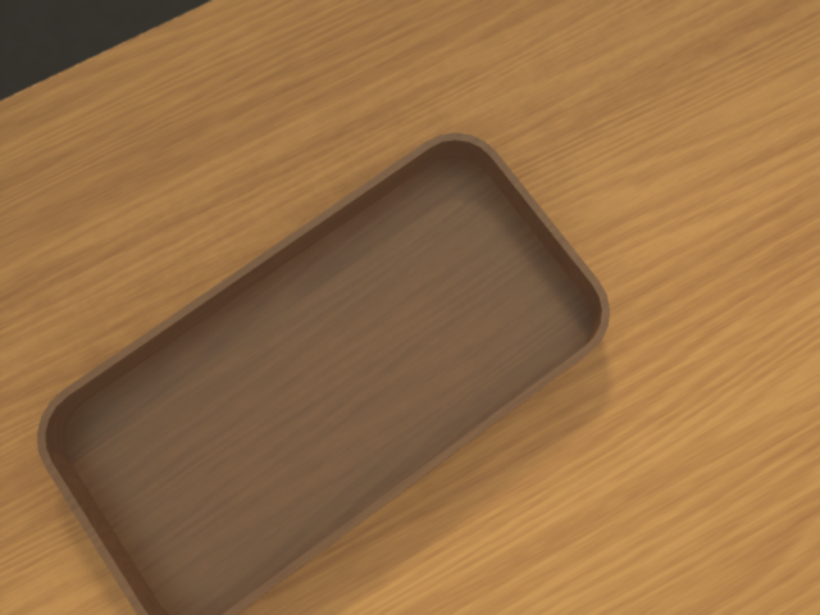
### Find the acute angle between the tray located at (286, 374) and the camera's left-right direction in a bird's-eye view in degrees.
36

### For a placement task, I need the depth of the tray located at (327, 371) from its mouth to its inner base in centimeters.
1.6

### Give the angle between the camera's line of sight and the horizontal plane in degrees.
78

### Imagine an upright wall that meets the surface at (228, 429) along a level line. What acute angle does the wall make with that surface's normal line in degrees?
0

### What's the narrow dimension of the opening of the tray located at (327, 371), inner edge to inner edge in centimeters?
8.9

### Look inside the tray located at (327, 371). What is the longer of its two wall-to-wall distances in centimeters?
18.2

